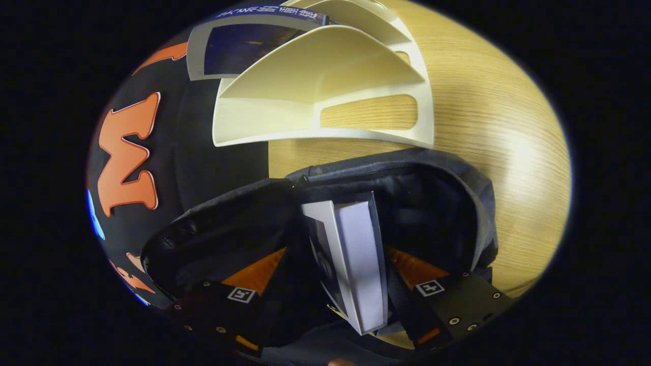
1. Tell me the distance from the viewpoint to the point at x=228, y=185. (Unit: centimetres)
about 46.8 cm
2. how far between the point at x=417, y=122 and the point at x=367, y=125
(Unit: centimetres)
about 7.4 cm
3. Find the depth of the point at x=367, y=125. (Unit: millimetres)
about 202 mm
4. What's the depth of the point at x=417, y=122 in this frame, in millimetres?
about 145 mm
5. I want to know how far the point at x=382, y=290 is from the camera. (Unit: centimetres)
about 9.1 cm
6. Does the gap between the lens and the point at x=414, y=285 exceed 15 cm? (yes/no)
no
